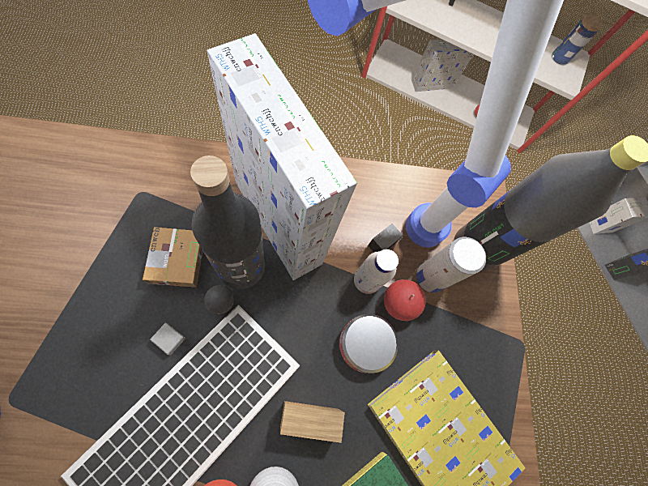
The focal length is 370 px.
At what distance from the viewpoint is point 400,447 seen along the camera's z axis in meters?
0.515

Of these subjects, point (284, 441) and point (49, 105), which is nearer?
point (284, 441)

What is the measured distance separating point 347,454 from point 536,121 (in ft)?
5.337

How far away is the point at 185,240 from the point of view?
22.40 inches

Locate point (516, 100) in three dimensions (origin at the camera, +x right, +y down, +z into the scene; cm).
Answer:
(18.8, -13.9, 36.0)

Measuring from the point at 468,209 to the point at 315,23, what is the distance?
1.350 m

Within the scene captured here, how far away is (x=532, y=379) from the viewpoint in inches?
48.52

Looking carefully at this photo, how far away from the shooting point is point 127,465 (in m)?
0.474

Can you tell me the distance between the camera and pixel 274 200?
431mm

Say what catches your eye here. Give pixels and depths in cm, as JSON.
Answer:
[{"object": "keyboard", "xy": [189, 411], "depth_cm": 50.3}, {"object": "ball", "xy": [219, 299], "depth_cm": 53.1}, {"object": "block", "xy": [168, 338], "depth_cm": 52.8}]

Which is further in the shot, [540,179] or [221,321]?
[221,321]

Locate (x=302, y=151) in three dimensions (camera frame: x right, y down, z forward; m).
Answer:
(-0.020, -0.087, 0.349)

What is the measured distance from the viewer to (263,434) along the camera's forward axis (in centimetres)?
51.9

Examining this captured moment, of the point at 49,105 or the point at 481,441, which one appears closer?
the point at 481,441

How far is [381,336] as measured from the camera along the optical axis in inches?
21.62

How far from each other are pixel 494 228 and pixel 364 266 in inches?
7.68

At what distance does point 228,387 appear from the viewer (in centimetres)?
51.8

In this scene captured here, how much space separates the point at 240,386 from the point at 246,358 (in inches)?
1.53
